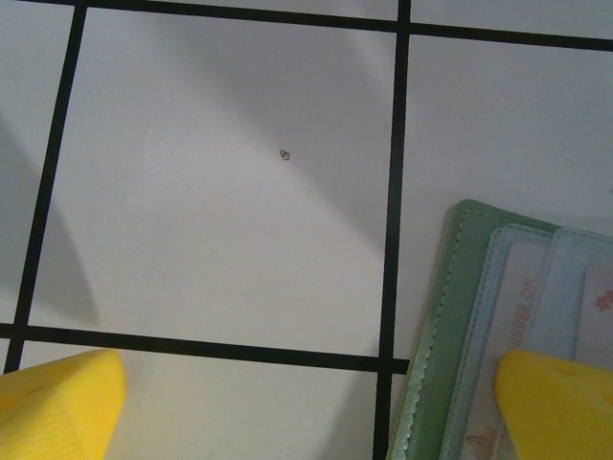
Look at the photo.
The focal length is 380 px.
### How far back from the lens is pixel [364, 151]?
approximately 4.3in

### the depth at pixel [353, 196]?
approximately 4.3in

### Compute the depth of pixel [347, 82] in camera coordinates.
approximately 4.4in

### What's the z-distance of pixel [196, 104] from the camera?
approximately 4.4in

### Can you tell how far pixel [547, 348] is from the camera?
approximately 4.0in

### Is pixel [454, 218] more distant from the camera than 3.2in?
yes

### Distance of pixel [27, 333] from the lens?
approximately 4.0in

